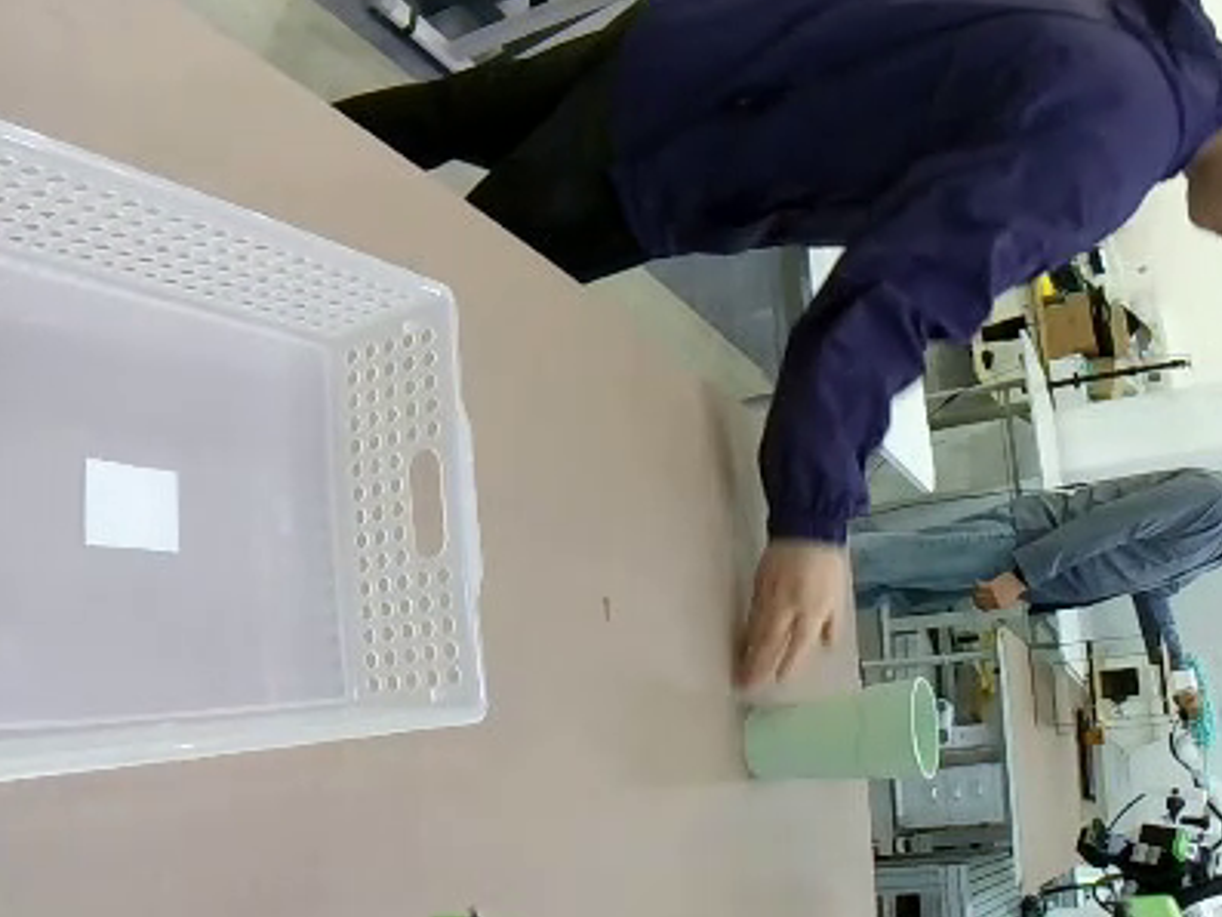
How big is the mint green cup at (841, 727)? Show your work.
Actual size ≈ 16.1 cm
Endpoints: (746, 727), (937, 727)
Apparent size = 937 - 746 = 191 px
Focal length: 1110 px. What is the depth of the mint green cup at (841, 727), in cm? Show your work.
Depth = focal length · actual size / apparent size = 1110 · 16.1 / 191 = 93.6 cm
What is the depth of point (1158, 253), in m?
4.363
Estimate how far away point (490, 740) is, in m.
0.614
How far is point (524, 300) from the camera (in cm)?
69.7
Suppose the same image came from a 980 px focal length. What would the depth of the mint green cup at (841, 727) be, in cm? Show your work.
Depth = focal length · actual size / apparent size = 980 · 16.1 / 191 = 82.6 cm
